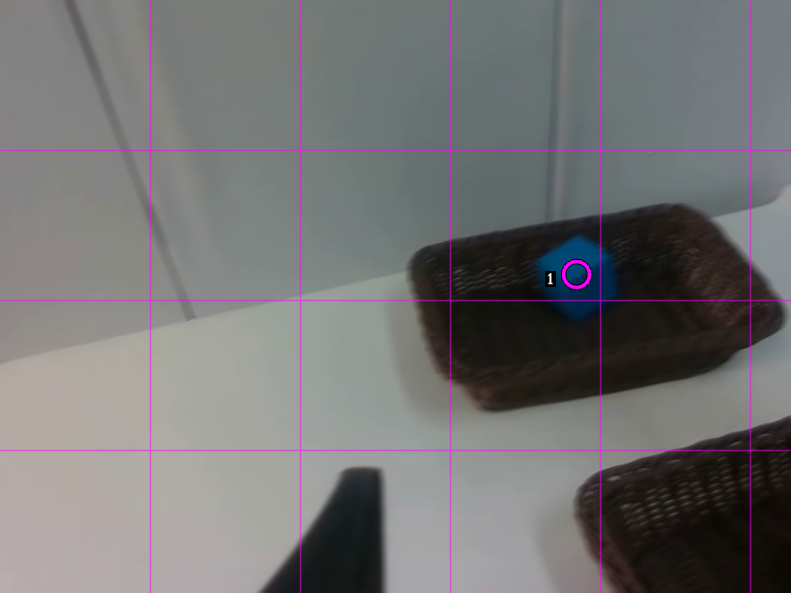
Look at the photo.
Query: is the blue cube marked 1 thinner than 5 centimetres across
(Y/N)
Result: N
